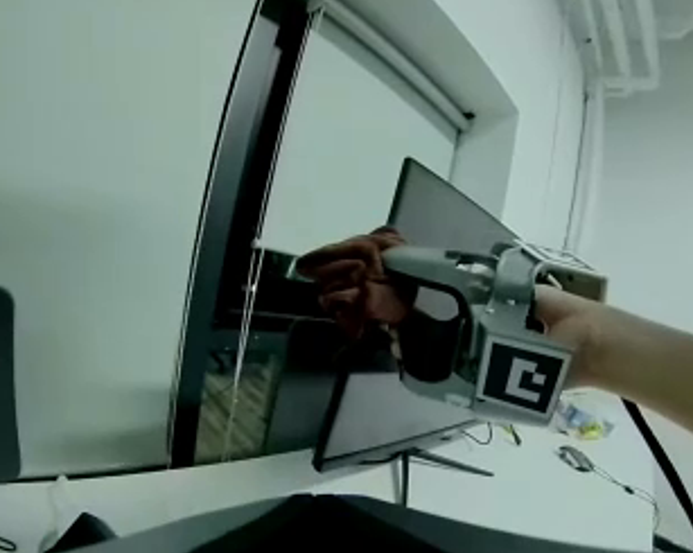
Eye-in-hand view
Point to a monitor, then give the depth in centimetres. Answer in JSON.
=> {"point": [389, 407], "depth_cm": 42}
